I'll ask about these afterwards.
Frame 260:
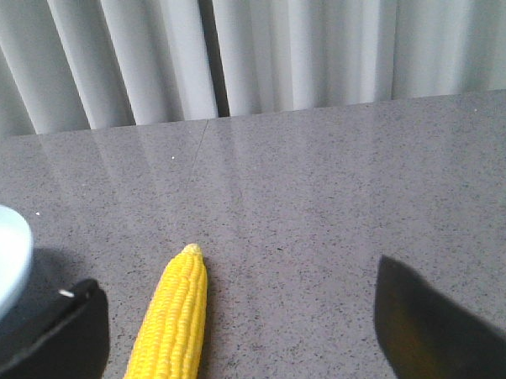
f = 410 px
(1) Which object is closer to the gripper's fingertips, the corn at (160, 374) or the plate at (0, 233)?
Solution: The corn.
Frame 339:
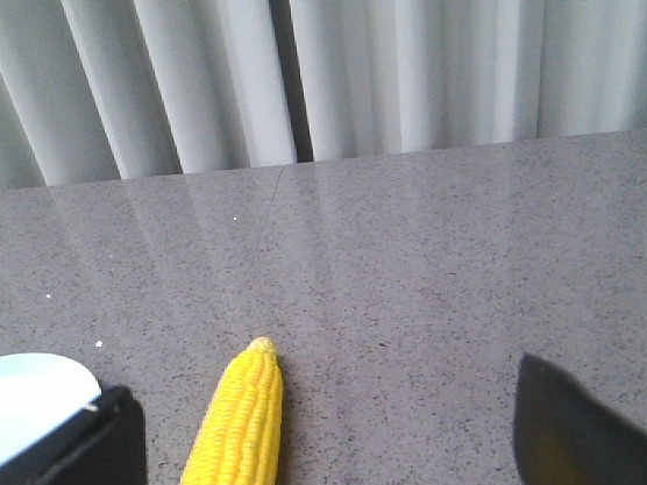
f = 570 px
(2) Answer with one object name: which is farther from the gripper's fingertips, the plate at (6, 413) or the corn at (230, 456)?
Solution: The plate.
